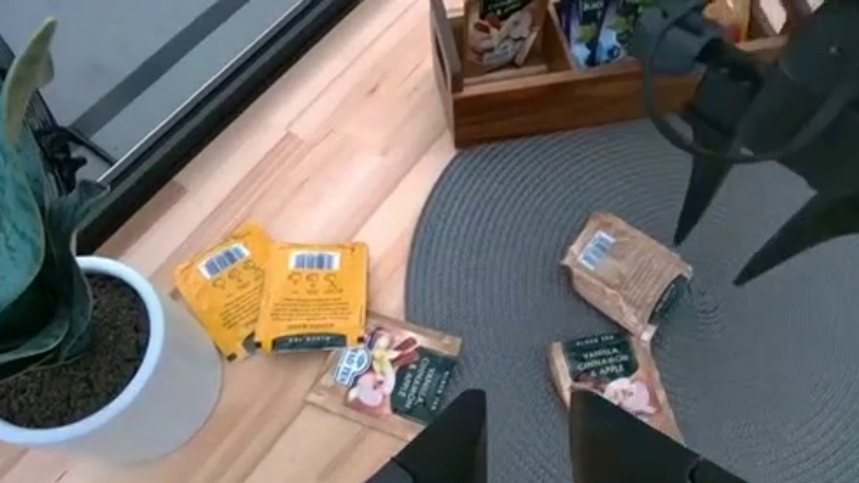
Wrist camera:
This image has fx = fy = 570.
Right or left: which way would the white pot at pixel [156, 413] need to move to be horizontally centred in the frame?
right
If the robot picked up the brownish tea packet at pixel [604, 364], which horizontal direction would it need to carry it to reach the white pot at pixel [156, 413]?
left
Looking at the image, is the wooden tray at pixel [546, 97] to the left or to the right of the gripper's fingertips?
right
The tan packet at pixel [382, 382] stays put; if you carried the wooden tray at pixel [546, 97] there, would you move it right or left across the image?
left
In which vertical direction, as seen in the image, should the gripper move to get farther from the wooden tray at pixel [546, 97]?
down
To place the wooden tray at pixel [546, 97] at the white pot at pixel [156, 413], would a person move it down or up in the picture?
down
